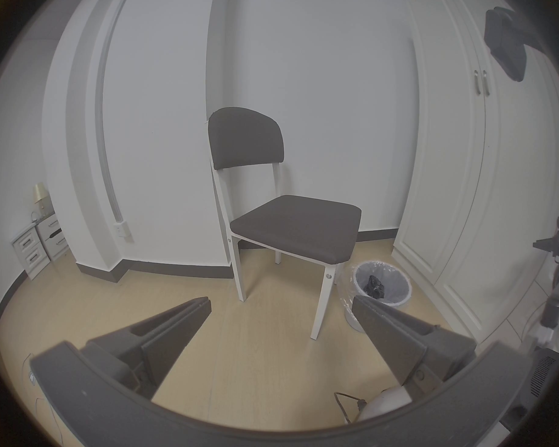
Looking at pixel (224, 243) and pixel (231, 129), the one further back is pixel (224, 243).
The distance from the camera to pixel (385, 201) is 100.7 cm.
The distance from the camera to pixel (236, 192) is 91.3 cm.
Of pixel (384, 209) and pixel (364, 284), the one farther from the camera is pixel (384, 209).
